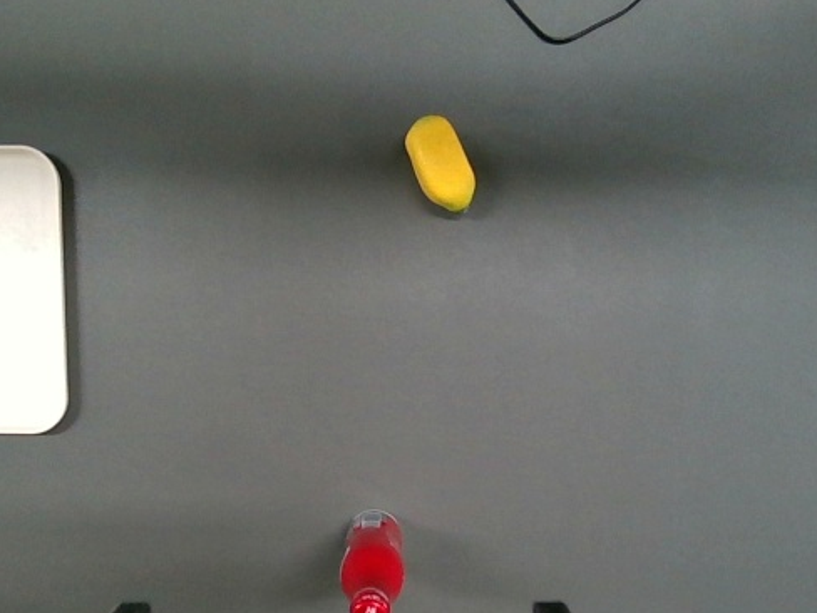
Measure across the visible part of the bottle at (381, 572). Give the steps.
Real size ≈ 5.2 cm
Edge pixels: (340, 572), (404, 572)
Size in pixels = 404 − 340 = 64 px
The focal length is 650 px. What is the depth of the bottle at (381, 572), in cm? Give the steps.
Depth = focal length × real size / size in pixels = 650 × 5.2 / 64 = 52.8 cm
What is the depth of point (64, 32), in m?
0.586
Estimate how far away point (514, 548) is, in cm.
62.8
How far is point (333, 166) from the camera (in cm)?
59.6
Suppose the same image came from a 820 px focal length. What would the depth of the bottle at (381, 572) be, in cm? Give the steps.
Depth = focal length × real size / size in pixels = 820 × 5.2 / 64 = 66.6 cm
